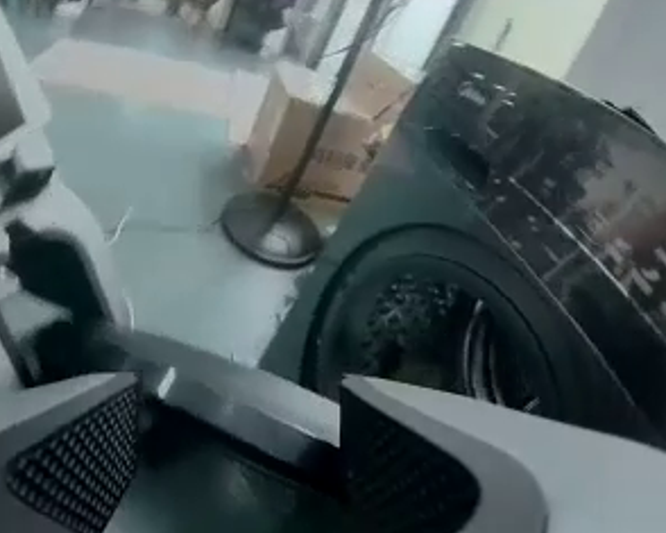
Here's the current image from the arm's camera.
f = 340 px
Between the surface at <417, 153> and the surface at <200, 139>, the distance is 142.6 centimetres.
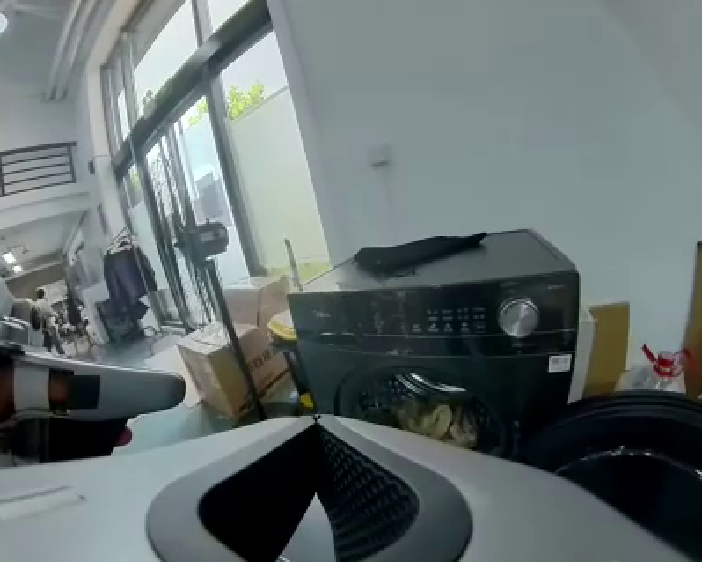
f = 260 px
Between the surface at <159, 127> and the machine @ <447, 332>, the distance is 320.8 centimetres.
